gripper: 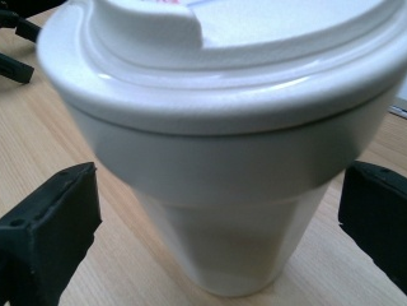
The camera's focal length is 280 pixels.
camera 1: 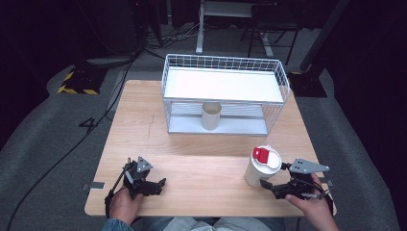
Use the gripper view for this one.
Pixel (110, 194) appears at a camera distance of 0.20 m.
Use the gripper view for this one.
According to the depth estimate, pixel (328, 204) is 0.18 m from the camera.
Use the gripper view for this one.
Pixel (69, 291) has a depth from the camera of 0.16 m.
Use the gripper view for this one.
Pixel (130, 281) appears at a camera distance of 0.16 m.
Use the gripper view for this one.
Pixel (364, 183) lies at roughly 0.08 m from the camera.
